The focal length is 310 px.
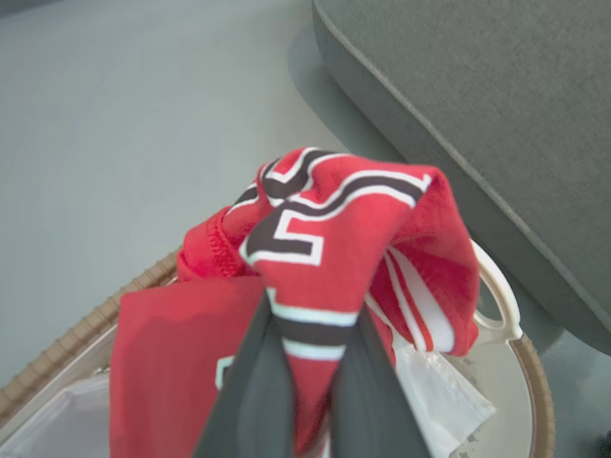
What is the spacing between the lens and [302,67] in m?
0.423

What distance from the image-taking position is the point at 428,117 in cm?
28.6

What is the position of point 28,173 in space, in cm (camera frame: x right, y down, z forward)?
(-26.3, -5.3, 28.1)

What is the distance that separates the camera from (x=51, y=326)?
0.251 metres

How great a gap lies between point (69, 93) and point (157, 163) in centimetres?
12.5

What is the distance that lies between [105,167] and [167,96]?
0.363 feet

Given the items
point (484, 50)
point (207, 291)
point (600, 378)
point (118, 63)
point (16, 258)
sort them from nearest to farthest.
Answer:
point (207, 291) < point (484, 50) < point (16, 258) < point (118, 63) < point (600, 378)

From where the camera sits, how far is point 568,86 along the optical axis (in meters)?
0.199

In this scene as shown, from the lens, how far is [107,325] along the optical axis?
0.145 m

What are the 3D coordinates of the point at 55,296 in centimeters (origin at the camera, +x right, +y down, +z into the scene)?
(-21.4, 5.8, 25.8)

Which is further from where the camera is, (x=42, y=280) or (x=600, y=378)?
(x=600, y=378)

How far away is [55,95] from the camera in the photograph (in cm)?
31.2

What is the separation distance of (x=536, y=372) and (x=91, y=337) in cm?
25.4

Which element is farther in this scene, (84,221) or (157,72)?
(157,72)

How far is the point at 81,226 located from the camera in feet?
0.921

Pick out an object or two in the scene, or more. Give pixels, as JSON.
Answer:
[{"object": "red jersey", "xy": [334, 222]}]

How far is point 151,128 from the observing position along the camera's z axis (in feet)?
1.084

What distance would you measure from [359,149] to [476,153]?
156 millimetres
